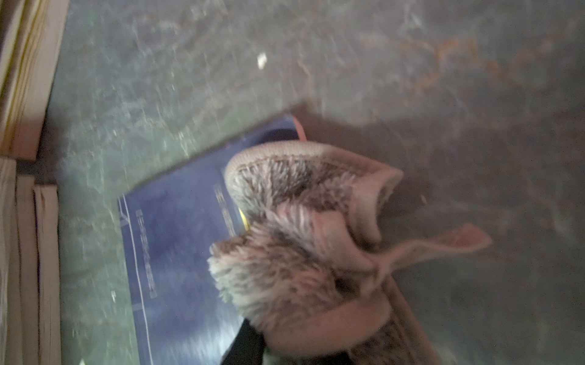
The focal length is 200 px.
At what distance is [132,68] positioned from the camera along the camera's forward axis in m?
0.158

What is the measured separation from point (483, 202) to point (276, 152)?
9.3cm

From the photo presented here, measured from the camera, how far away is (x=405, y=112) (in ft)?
0.331

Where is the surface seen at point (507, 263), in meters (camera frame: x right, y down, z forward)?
(0.093, 0.033, 0.087)

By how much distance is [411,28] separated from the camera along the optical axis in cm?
10.2

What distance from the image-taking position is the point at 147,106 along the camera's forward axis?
0.151 m

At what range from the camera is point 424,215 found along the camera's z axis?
9.6cm

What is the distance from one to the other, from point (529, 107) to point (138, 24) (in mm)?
245

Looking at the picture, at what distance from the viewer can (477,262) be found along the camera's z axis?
90 mm

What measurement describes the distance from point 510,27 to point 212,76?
0.155 metres

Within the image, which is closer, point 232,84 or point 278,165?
point 278,165

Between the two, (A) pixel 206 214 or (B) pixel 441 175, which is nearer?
(B) pixel 441 175

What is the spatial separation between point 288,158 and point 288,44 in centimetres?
7.3

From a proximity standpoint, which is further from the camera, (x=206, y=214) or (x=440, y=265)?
(x=206, y=214)

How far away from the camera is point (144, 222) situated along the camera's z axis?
0.137m

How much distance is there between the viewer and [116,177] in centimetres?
15.7

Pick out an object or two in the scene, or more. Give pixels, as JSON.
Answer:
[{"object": "bunched grey-brown fluffy cloth", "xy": [294, 240]}]

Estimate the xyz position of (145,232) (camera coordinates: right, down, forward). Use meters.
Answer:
(-0.095, 0.032, 0.136)
